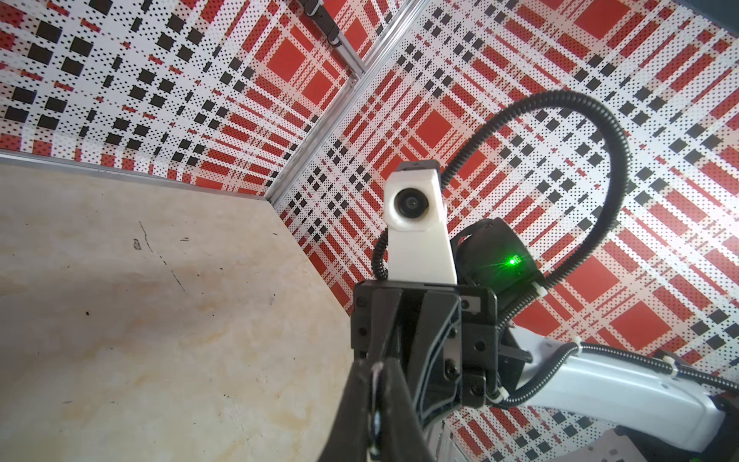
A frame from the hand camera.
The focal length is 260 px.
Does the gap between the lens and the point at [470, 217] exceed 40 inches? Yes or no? no
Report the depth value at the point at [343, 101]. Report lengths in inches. 29 inches
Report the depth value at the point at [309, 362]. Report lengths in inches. 19 inches
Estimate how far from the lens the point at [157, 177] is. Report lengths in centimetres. 56 centimetres
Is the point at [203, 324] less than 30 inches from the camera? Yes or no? yes
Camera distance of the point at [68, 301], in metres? 0.31 metres
